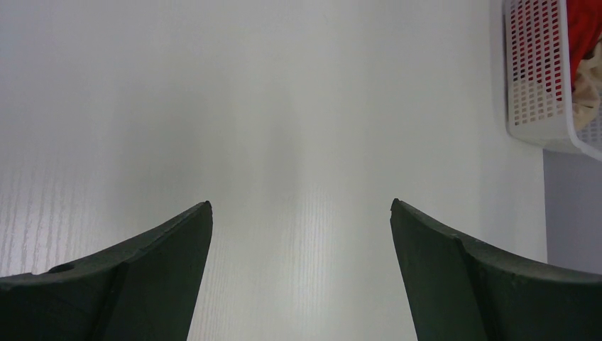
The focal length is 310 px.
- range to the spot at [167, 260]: 3.9 inches
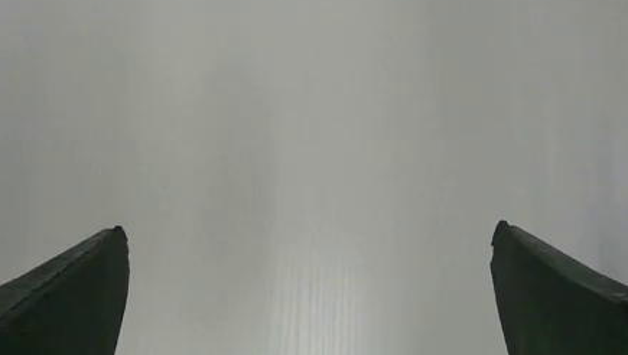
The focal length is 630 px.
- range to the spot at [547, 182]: 19.7 inches
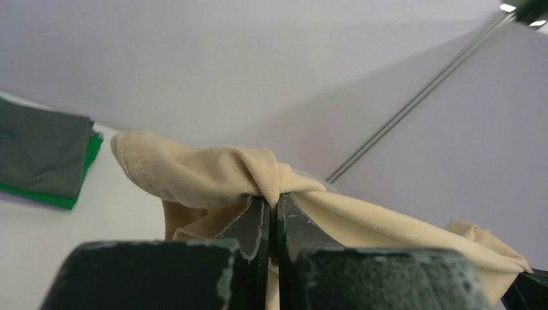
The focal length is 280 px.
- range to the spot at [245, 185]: 4.8 inches
